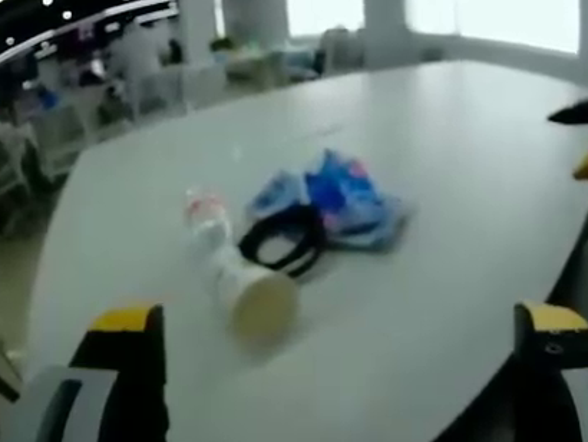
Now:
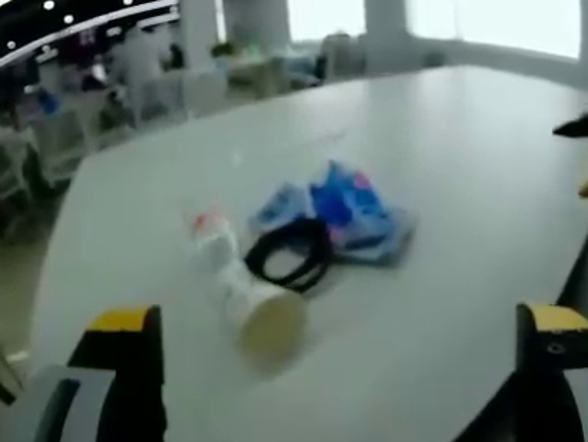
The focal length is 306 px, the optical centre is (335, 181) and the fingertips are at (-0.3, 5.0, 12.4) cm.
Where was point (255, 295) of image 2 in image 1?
[245, 277]
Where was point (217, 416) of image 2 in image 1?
[208, 401]
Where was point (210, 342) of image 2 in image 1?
[203, 326]
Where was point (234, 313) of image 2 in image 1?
[225, 295]
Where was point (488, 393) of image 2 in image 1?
[481, 382]
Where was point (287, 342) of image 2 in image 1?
[278, 326]
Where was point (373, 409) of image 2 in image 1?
[365, 396]
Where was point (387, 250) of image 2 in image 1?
[381, 236]
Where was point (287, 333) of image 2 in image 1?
[278, 317]
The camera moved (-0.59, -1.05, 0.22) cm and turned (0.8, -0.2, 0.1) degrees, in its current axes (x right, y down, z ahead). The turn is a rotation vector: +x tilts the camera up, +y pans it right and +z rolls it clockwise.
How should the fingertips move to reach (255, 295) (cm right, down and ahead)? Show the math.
Match in image 1: (245, 277)
Lens distortion: too large to triangulate
Depth ≈ 23.1 cm
Right of the camera ≈ -6.5 cm
Down from the camera ≈ 9.3 cm
From the fingertips = (right, down, depth) - fingertips = (-6.5, 9.3, 23.1) - (-0.3, 5.0, 12.4) = (-6.2, 4.3, 10.7) cm
Would closing now pinch that exact spot? no
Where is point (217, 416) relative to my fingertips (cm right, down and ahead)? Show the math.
Match in image 1: (208, 401)
Lens distortion: too large to triangulate
Depth ≈ 18.5 cm
Right of the camera ≈ -9.9 cm
Down from the camera ≈ 19.8 cm
From the fingertips = (right, down, depth) - fingertips = (-9.9, 19.8, 18.5) - (-0.3, 5.0, 12.4) = (-9.6, 14.8, 6.1) cm
Would closing now pinch that exact spot? no
